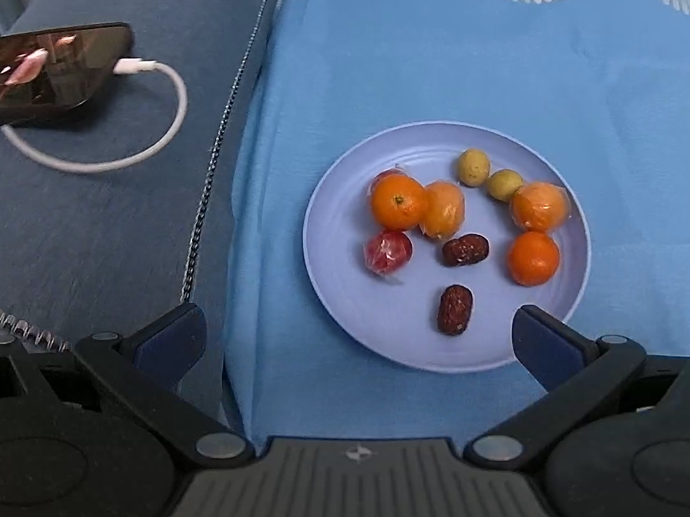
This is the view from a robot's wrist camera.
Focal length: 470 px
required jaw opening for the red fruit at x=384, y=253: 3.4cm
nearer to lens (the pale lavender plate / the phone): The phone
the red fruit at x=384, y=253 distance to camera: 30.9cm
